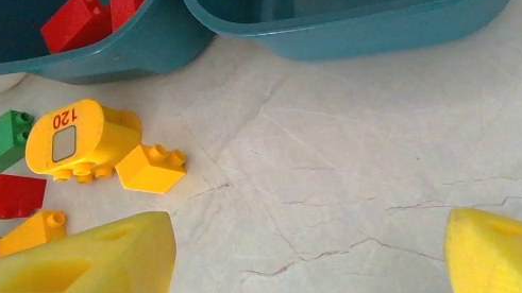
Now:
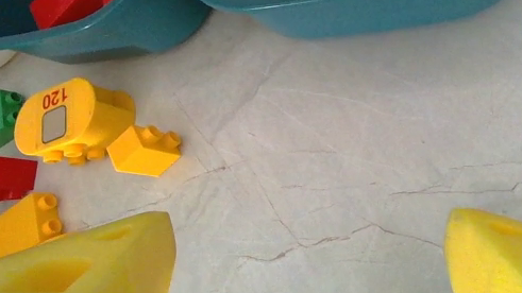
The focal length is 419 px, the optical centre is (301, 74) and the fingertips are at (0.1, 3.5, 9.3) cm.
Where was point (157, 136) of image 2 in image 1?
[163, 154]
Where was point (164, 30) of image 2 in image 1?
[169, 53]
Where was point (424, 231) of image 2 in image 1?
[419, 245]
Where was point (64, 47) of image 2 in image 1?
[73, 69]
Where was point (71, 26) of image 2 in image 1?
[82, 50]
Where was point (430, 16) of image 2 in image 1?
[422, 39]
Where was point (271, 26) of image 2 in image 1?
[272, 49]
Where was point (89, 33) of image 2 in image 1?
[99, 56]
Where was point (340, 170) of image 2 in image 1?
[339, 186]
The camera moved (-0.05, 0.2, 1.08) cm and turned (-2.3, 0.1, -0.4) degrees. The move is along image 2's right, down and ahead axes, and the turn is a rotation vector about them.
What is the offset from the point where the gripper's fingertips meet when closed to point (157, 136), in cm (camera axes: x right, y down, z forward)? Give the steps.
Same point in image 1: (163, 154)
Lens distortion: small
With the camera's turn undone = (163, 154) rotated by (2.3, -0.1, 0.4) degrees = (163, 136)
Shift in x = 163 - 157 = 6 px, too small to triangulate
Estimated depth ≈ 21.5 cm
Right of the camera = (x - centre x) · depth / focal length = (157 - 301) · 21.5 / 419 = -7.4 cm
Down from the camera = (y - centre y) · depth / focal length = (136 - 74) · 21.5 / 419 = 3.2 cm
Offset = (right, down, depth) - fingertips = (-7.4, 3.2, 21.5) - (0.1, 3.5, 9.3) = (-7.5, -0.3, 12.2) cm
Would closing now pinch that exact spot? no
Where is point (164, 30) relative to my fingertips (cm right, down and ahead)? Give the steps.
Same point in image 1: (169, 53)
Lens distortion: small
With the camera's turn undone = (169, 53) rotated by (2.3, -0.1, 0.4) degrees = (168, 35)
Shift in y = 35 - 30 = 5 px, too small to triangulate
Estimated depth ≈ 22.8 cm
Right of the camera = (x - centre x) · depth / focal length = (164 - 301) · 22.8 / 419 = -7.5 cm
Down from the camera = (y - centre y) · depth / focal length = (30 - 74) · 22.8 / 419 = -2.4 cm
Offset = (right, down, depth) - fingertips = (-7.5, -2.4, 22.8) - (0.1, 3.5, 9.3) = (-7.6, -5.9, 13.5) cm
Would closing now pinch that exact spot? no
